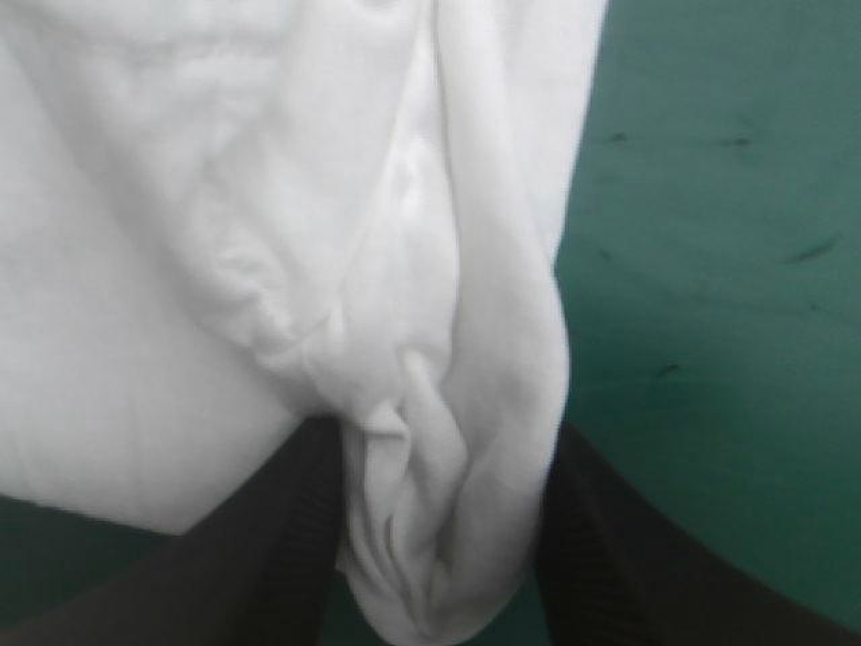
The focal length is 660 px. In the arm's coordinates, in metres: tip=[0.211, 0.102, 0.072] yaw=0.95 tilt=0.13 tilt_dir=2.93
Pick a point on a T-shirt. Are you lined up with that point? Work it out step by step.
T-shirt: at (202, 268)
Going straight down, the gripper lands at: (435, 466)
Gap right in the image ≈ -0.036 m
Gap up in the image ≈ 0.038 m
Image right, in the arm's axes = (cos(yaw), sin(yaw)) = (cos(0.95), sin(0.95)) = (0.582, 0.813)
Image up, in the arm's axes = (-sin(yaw), cos(yaw)) = (-0.813, 0.582)
Move = gap right × image right + gap up × image up = -0.036 × (0.582, 0.813) + 0.038 × (-0.813, 0.582) = (-0.052, -0.007) m
Target = tip + move = (0.211, 0.102) + (-0.052, -0.007) = (0.159, 0.095) m
Distance to move = √((-0.052)² + (-0.007)²) = 0.052 m
Lined up (within 0.02 m)? 0.052 ≥ 0.02, so no
